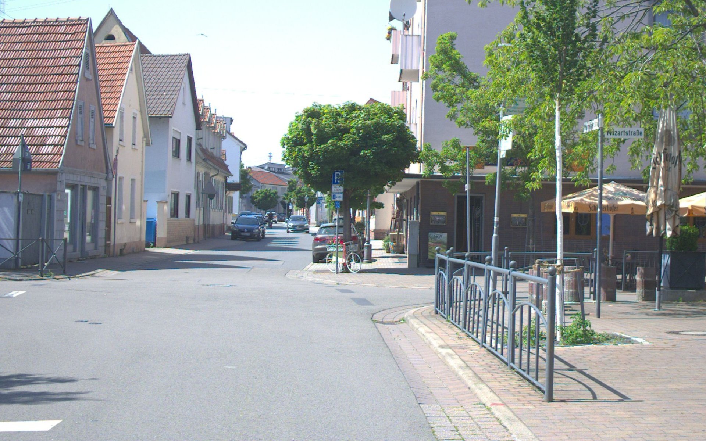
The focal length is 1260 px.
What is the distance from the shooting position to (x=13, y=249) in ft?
107

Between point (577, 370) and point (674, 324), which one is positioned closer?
point (577, 370)

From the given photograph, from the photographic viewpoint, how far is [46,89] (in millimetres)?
38563

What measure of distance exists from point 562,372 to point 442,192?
27.9m

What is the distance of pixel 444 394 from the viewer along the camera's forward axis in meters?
10.8

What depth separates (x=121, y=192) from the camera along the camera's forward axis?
43.9 metres

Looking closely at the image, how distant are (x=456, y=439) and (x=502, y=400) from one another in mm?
1878

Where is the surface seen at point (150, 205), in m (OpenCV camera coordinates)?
(-7.83, -0.41, 49.25)

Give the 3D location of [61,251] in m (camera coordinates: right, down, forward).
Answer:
(-8.35, 1.03, 36.39)

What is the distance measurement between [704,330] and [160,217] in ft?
137

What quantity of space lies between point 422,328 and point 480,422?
8.72 m

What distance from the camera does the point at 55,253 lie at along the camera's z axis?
35.3 meters

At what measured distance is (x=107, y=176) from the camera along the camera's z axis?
41558mm

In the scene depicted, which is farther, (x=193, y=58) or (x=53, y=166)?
(x=193, y=58)

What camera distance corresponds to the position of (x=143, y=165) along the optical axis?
4756cm

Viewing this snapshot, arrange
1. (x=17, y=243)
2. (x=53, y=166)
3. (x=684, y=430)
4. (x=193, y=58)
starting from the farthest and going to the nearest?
(x=193, y=58) > (x=53, y=166) > (x=17, y=243) > (x=684, y=430)

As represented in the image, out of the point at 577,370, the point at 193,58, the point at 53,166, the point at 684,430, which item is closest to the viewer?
the point at 684,430

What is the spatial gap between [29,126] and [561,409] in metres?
30.7

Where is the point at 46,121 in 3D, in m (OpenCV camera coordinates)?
(-9.14, -2.82, 37.87)

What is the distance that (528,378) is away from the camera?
1126 cm

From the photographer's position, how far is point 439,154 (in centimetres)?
3434

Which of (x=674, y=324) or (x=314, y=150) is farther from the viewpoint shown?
(x=314, y=150)

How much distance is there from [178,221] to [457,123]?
66.2ft
